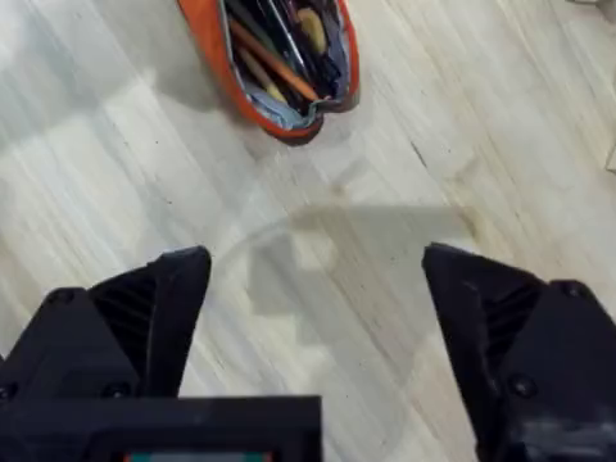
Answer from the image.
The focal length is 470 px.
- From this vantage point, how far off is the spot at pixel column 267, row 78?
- 419 mm
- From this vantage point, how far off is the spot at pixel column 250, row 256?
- 456 mm
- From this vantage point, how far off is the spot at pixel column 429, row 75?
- 441 mm
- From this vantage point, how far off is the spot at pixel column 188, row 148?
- 450 mm
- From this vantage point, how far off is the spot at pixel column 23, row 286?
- 464 mm
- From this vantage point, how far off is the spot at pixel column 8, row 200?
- 457 mm
